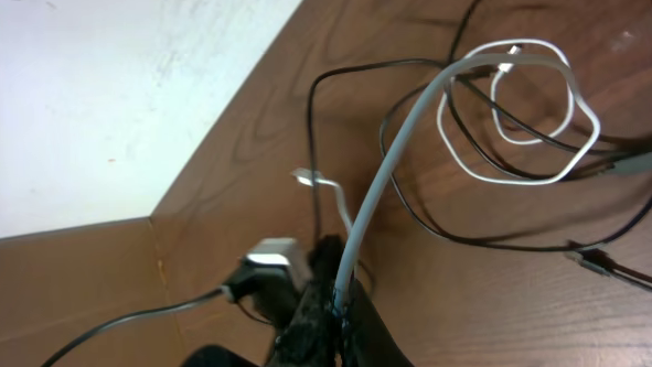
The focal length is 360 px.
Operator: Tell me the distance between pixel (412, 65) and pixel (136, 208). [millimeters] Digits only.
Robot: 853
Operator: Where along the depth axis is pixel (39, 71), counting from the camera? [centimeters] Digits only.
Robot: 46.0
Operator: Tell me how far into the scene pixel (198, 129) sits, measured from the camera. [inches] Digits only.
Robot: 28.7
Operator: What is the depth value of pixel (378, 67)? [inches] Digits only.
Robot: 17.3
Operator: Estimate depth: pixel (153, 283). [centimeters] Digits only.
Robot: 98.6
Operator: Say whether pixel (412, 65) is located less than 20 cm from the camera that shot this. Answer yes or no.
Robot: No
